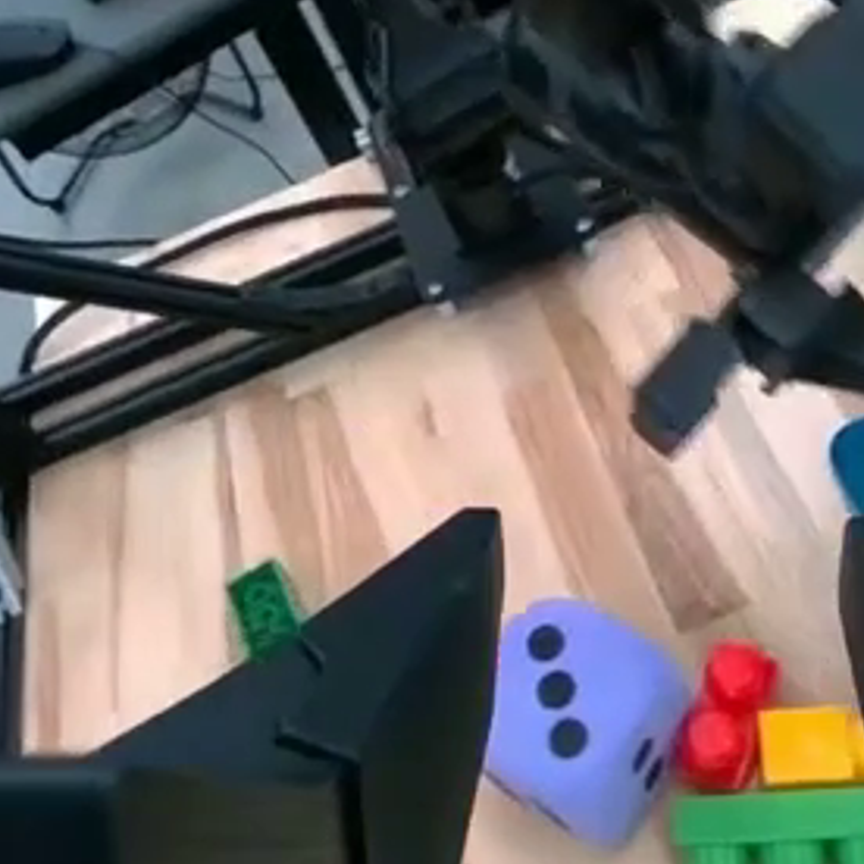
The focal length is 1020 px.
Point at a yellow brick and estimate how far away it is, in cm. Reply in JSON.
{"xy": [809, 752], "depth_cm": 43.2}
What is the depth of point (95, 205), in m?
2.361
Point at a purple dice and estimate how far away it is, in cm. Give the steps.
Position in the image: (586, 687)
Endpoints: (534, 803), (623, 624)
Apparent size = sqrt((623 - 534)**2 + (803 - 624)**2) = 200 px
Actual size ~ 8.1 cm
Depth = focal length * actual size / apparent size = 1020 * 8.1 / 200 = 41.3 cm
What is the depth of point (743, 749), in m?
0.442
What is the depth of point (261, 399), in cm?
67.6
